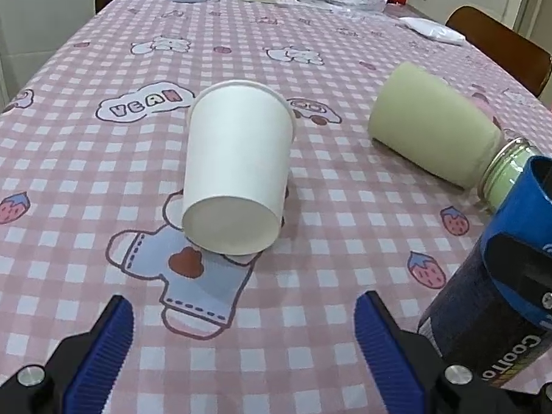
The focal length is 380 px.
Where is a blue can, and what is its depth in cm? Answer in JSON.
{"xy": [481, 326], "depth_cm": 12.5}
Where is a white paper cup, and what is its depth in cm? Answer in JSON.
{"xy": [240, 123], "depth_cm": 20.9}
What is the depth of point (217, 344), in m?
0.17
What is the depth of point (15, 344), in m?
0.16
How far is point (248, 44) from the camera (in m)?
0.48
